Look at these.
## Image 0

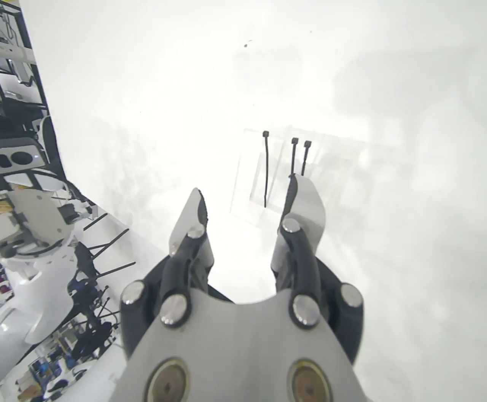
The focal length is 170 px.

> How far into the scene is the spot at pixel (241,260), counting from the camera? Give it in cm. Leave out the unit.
26.2
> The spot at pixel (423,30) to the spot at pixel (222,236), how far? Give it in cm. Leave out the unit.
29.0
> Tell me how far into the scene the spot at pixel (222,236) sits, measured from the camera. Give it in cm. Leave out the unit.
26.9
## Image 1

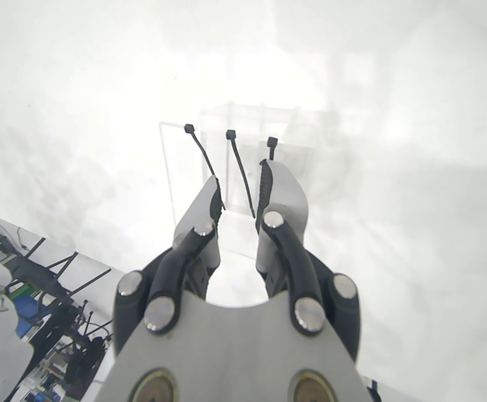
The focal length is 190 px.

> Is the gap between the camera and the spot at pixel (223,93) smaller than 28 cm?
yes
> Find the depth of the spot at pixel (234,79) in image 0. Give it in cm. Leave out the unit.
18.4
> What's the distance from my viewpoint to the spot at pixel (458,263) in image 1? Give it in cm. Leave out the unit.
13.4
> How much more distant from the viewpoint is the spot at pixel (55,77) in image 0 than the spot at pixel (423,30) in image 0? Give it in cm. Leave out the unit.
23.6
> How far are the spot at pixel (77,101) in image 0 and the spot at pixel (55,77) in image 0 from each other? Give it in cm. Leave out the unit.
8.3
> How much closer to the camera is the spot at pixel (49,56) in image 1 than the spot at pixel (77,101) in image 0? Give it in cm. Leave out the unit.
17.7
